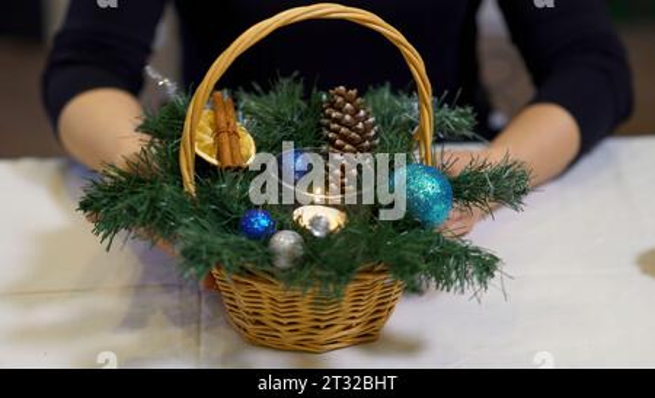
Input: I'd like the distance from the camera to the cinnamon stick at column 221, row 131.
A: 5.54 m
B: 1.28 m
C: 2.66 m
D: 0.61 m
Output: B
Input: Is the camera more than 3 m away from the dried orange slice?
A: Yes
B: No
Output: B
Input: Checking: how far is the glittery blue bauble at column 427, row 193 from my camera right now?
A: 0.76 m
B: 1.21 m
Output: B
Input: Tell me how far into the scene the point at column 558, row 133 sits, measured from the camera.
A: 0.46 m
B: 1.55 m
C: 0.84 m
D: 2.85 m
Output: B
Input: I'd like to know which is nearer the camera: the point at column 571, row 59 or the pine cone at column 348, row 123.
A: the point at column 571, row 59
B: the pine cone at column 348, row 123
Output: B
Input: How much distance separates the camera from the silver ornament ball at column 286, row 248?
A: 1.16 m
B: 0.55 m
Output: A
